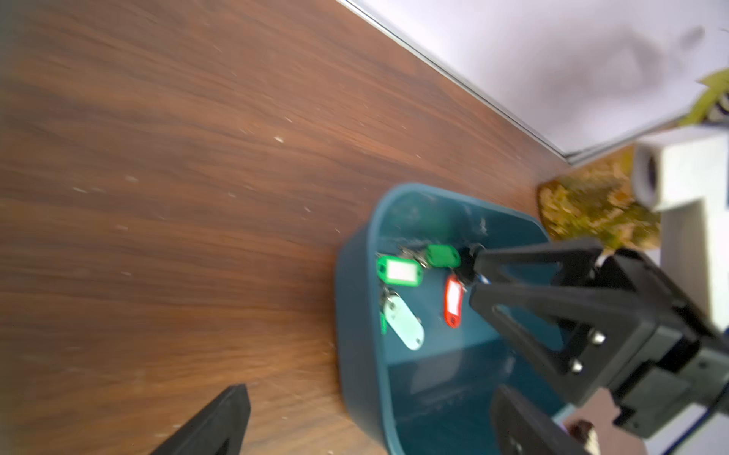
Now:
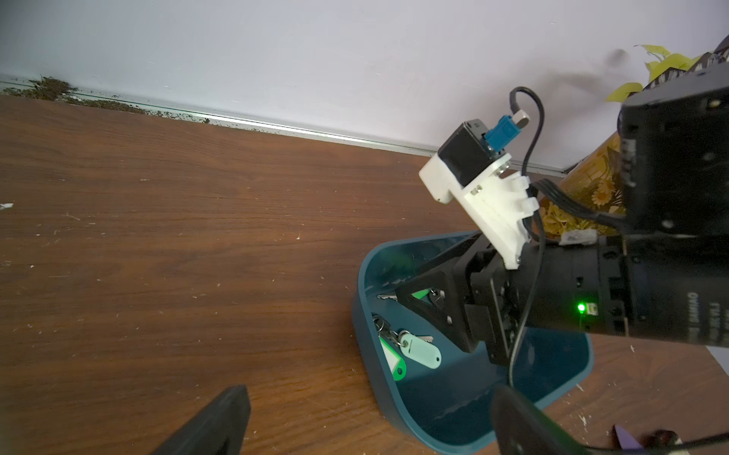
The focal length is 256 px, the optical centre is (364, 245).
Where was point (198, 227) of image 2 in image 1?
[93, 58]
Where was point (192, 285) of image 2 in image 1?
[73, 166]
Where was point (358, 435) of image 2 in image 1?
[327, 427]
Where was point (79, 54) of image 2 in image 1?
out of view
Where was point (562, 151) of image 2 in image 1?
[577, 133]
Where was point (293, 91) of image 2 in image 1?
out of view
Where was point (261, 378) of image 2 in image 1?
[196, 344]
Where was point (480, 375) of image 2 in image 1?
[463, 361]
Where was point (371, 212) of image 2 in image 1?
[381, 136]
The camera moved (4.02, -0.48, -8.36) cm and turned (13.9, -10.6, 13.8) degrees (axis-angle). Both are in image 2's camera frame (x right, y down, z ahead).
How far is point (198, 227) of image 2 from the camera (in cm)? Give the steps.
Same point in image 1: (93, 58)
Lens distortion: small, but non-square pixels can throw off triangulation
Depth ≈ 26.5 cm
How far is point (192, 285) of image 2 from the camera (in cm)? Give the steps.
Same point in image 1: (73, 166)
Lens distortion: small
Corrected for the turn = (73, 166) rotated by (-13.9, 10.6, -13.8) degrees = (164, 291)
Parallax in x = 164 - 192 = -28 px
Pixels from centre = 164 - 364 = -200 px
Depth = (focal length × move right - pixels from centre × move ahead) / parallax = (256 × 4.02 - (-200) × (-8.36)) / (-28) = (1029.12 - 1672) / (-28) = -642.88 / (-28) = 23.0 cm
